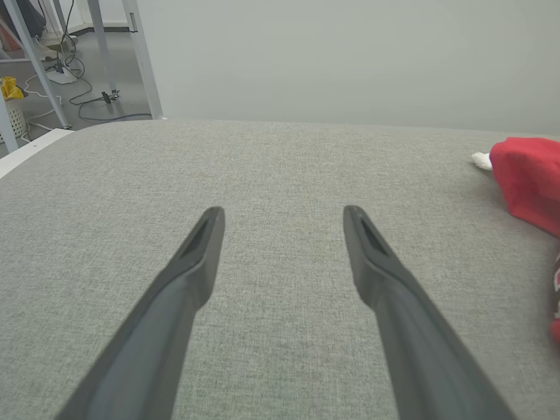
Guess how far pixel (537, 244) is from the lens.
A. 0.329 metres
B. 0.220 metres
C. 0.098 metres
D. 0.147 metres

B

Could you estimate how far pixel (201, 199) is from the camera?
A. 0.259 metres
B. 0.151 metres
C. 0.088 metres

A

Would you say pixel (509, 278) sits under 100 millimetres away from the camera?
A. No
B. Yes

A

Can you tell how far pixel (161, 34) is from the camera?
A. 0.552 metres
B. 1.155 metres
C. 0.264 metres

A

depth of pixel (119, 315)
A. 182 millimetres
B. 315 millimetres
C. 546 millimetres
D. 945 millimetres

A

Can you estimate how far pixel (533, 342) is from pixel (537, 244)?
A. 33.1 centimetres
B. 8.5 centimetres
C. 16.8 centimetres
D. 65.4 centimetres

B

